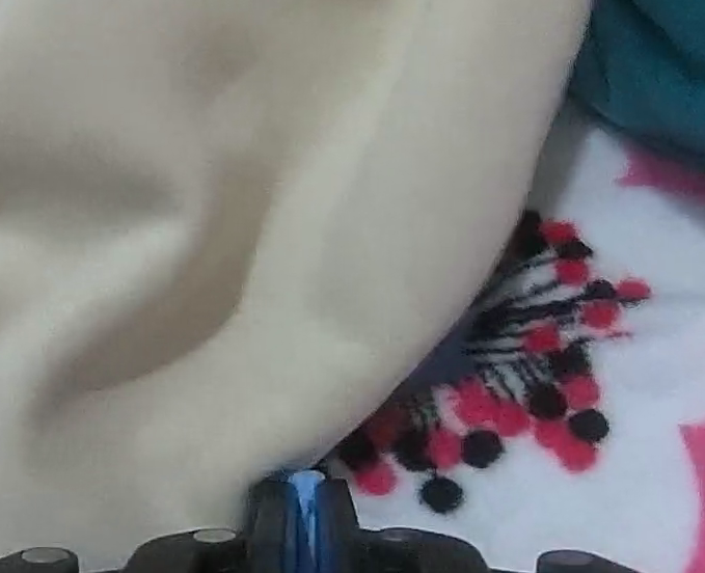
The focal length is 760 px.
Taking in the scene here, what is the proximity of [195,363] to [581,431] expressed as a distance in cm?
9.9

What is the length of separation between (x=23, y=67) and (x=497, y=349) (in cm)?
15.1

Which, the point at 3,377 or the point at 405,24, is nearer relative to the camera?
the point at 3,377

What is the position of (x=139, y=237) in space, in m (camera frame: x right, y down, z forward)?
(-0.052, -0.012, 0.184)

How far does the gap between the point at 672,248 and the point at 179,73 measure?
15.1 centimetres

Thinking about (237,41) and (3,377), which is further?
(237,41)

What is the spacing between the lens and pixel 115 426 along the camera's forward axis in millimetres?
174

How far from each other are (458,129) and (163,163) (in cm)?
7.4

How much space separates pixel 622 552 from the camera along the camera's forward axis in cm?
16.8

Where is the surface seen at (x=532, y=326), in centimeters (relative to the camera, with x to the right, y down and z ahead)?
(5.1, 1.1, 21.7)

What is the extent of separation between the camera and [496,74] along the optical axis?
180mm

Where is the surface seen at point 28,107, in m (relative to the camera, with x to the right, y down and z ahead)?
(-0.085, -0.048, 0.189)

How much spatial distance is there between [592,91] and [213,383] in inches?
6.26

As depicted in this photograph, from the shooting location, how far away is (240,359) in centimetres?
18.1

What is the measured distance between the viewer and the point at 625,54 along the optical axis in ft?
0.762

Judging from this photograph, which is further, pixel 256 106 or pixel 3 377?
pixel 256 106

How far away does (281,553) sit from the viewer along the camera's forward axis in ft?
0.309

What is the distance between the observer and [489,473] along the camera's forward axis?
0.192 m

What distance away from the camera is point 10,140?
19.0 cm

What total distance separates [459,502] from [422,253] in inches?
2.51

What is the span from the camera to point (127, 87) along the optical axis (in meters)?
0.192
